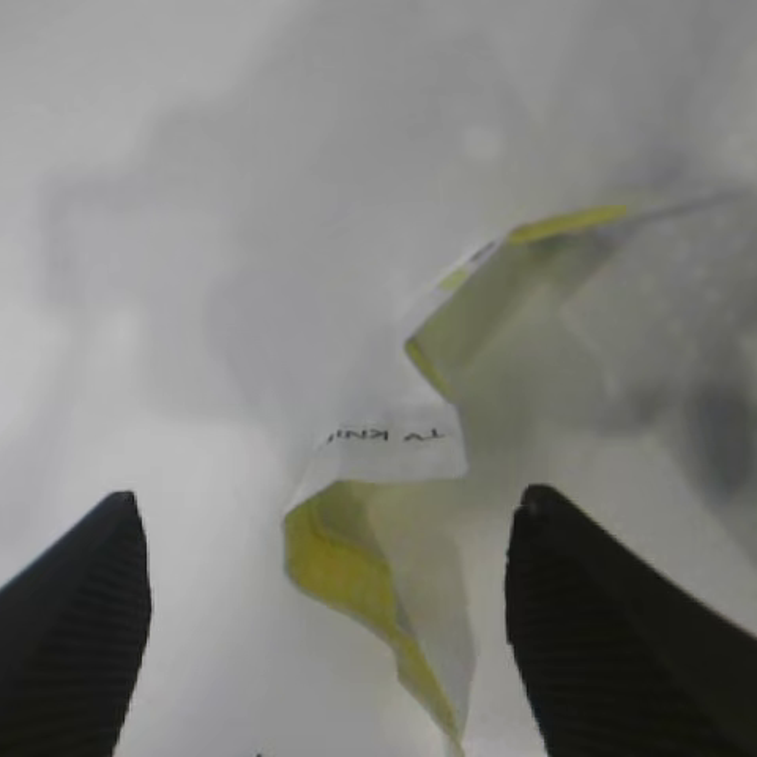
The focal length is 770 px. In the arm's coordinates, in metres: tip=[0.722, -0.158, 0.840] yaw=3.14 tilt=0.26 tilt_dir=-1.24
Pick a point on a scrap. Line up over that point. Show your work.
Scrap: at (399, 447)
Spot straight below the gripper: (335, 436)
Offset right in the image: about 0.014 m
Offset up in the image: about -0.003 m
Image right, in the arm's axes = (cos(yaw), sin(yaw)) = (cos(3.14), sin(3.14)) = (-1.000, 0.002)
Image up, in the arm's axes = (-sin(yaw), cos(yaw)) = (-0.002, -1.000)
Move = offset right * image right + offset up * image up = 0.014 * (-1.000, 0.002) + (-0.003) * (-0.002, -1.000) = (-0.014, 0.003) m
Target = tip + move = (0.722, -0.158) + (-0.014, 0.003) = (0.708, -0.155) m
Distance to move = sqrt((-0.014)^2 + 0.003^2) = 0.014 m
Lined up to begin with (within 0.02 m)? 0.014 < 0.02, so yes
